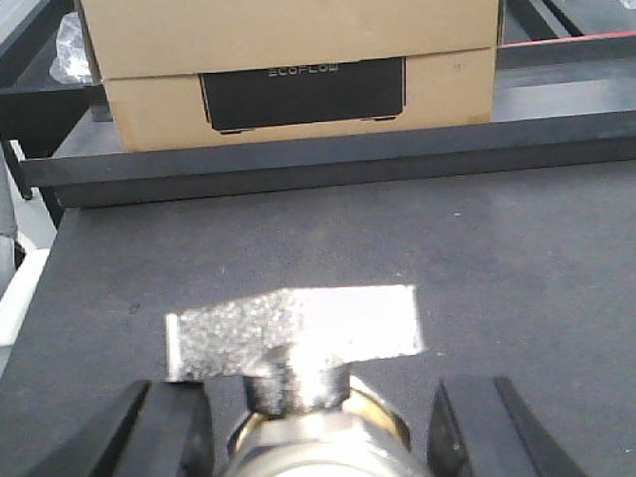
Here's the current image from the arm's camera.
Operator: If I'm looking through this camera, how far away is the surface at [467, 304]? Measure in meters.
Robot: 0.676
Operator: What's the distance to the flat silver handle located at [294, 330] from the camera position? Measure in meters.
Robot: 0.112
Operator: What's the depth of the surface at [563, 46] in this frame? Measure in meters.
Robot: 1.032
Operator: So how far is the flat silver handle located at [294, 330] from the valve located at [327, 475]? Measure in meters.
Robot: 0.028
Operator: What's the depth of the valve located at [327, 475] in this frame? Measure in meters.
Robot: 0.092
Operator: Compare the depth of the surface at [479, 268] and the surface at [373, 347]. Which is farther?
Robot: surface at [479, 268]
